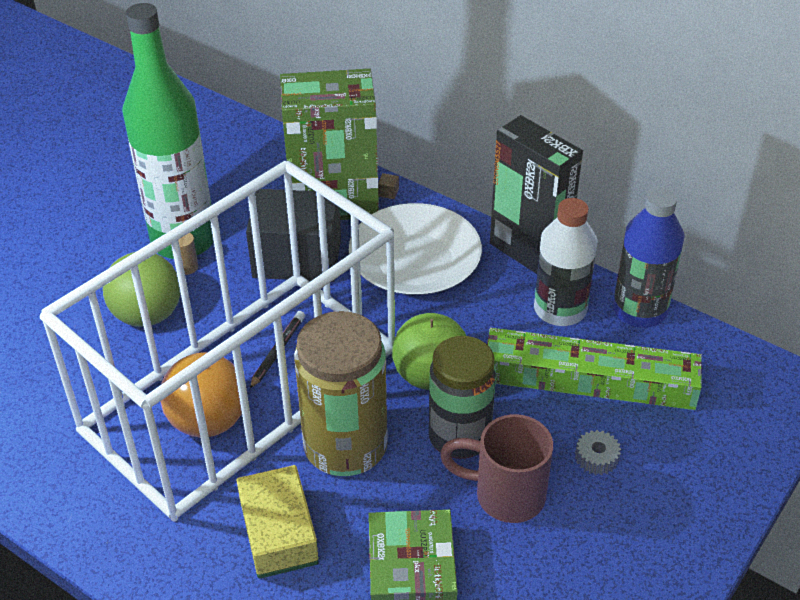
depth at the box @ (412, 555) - 105.9 centimetres
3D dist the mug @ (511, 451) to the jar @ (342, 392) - 18.7 centimetres
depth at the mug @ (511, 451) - 114.0 centimetres
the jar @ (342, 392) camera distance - 105.9 centimetres
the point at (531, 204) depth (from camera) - 128.7 centimetres
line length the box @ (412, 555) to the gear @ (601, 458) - 21.5 centimetres
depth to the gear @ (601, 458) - 114.7 centimetres
